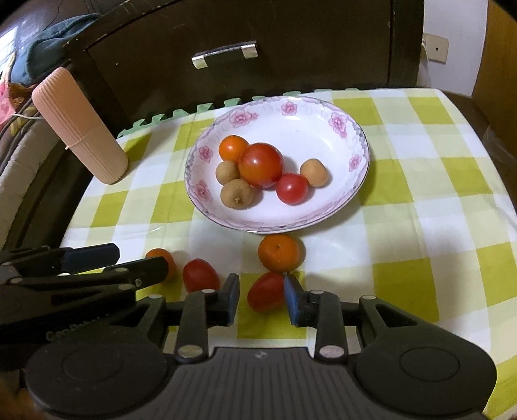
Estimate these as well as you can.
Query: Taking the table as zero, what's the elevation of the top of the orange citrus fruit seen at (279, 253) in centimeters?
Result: About 2.1 cm.
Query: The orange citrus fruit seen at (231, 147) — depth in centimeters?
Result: About 23.7 cm.
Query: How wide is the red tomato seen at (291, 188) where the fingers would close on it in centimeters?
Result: About 2.7 cm.
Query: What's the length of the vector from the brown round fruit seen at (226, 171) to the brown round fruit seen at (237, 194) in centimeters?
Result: About 3.4 cm.
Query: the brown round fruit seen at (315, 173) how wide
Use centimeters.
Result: About 2.7 cm.
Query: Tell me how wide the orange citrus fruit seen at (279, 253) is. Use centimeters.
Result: About 3.4 cm.
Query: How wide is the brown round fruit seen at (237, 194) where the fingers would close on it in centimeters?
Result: About 2.8 cm.
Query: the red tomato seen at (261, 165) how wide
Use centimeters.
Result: About 4.2 cm.
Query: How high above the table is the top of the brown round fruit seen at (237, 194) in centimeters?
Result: About 3.1 cm.
